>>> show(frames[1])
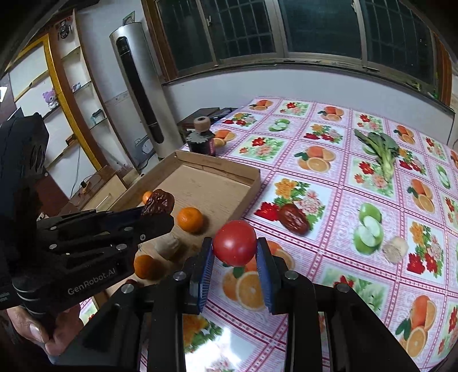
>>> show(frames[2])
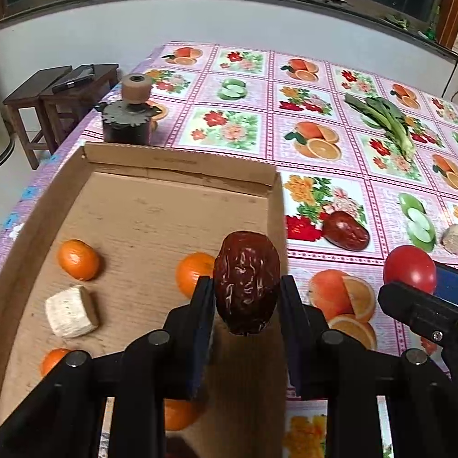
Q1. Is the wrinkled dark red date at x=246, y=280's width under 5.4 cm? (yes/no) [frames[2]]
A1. yes

